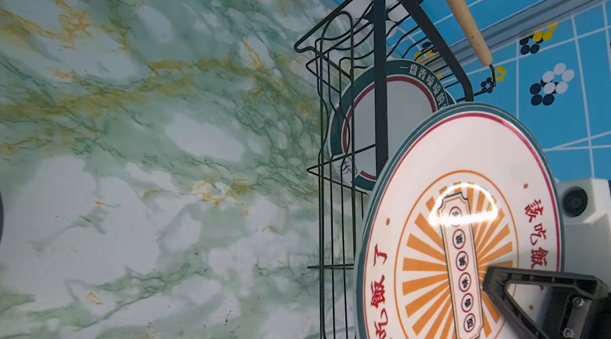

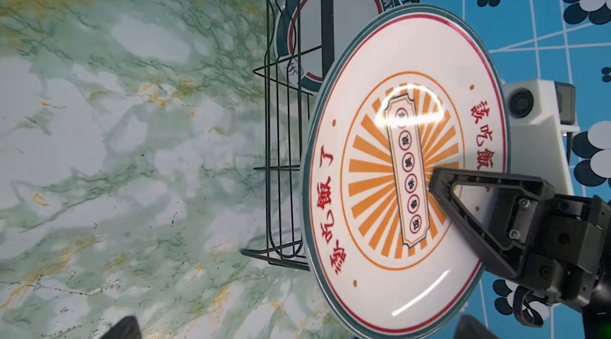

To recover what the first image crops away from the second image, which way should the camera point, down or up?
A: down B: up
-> A: down
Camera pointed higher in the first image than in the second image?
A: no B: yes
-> B: yes
